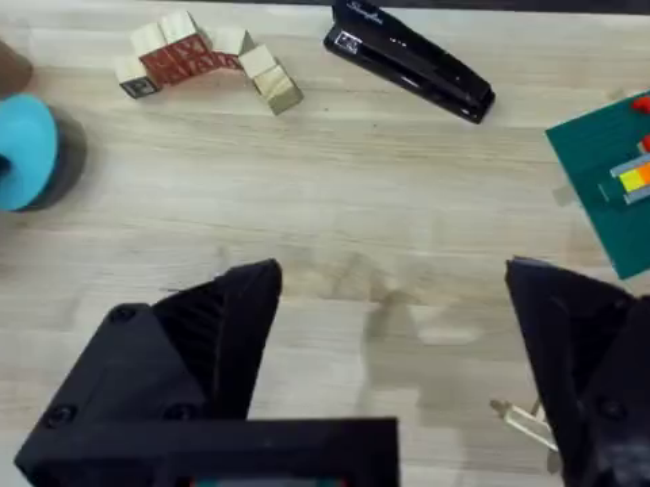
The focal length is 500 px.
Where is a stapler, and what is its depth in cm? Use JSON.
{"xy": [412, 61], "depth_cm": 46.7}
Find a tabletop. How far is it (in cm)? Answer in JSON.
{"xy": [356, 203], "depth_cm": 47.9}
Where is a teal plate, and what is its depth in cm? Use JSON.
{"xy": [19, 153], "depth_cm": 48.7}
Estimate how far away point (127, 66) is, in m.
0.49
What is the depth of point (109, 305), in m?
0.47
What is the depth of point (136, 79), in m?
0.49
